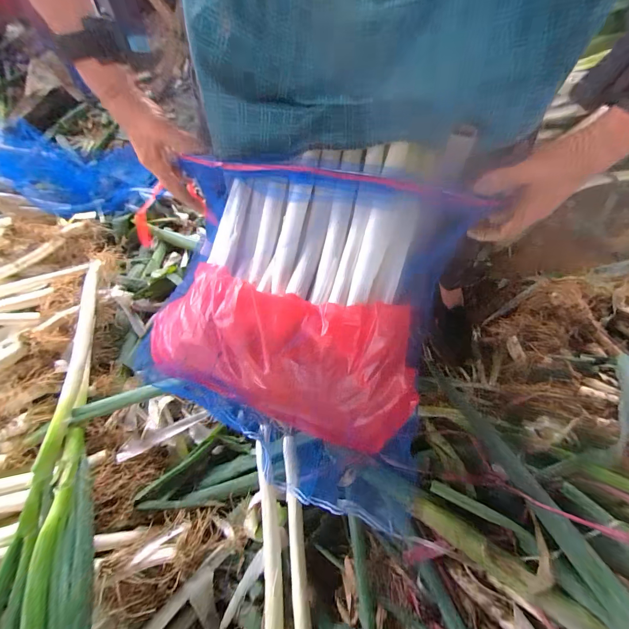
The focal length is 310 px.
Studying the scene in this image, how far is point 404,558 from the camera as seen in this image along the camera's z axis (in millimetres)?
429

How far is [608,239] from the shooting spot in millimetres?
835

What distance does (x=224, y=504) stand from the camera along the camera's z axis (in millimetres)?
521

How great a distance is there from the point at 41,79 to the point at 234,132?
46.91 inches

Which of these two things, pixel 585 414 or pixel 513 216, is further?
pixel 585 414

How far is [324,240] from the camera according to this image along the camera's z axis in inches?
14.10

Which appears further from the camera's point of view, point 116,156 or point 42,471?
point 116,156

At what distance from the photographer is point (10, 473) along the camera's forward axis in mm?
462

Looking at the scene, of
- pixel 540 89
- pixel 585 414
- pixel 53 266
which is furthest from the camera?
pixel 53 266

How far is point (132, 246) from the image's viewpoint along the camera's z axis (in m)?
0.797

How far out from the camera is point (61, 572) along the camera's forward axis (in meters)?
0.412

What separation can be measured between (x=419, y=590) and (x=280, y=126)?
2.013 feet

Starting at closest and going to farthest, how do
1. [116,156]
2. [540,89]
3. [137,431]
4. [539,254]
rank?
[540,89], [137,431], [539,254], [116,156]

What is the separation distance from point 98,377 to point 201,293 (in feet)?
1.243

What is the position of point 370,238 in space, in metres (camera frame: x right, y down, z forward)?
(0.062, -0.084, 0.348)

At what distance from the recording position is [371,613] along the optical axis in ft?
1.293

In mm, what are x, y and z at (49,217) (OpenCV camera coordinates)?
(-710, -260, 839)

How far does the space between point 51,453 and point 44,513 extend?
0.258ft

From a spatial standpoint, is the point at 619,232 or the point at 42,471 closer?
the point at 42,471

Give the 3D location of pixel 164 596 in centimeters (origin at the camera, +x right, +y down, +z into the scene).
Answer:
(-21.5, 40.5, 44.9)

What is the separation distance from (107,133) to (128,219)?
0.450 meters

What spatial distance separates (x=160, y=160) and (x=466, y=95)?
360 mm

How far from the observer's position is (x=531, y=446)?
451 mm
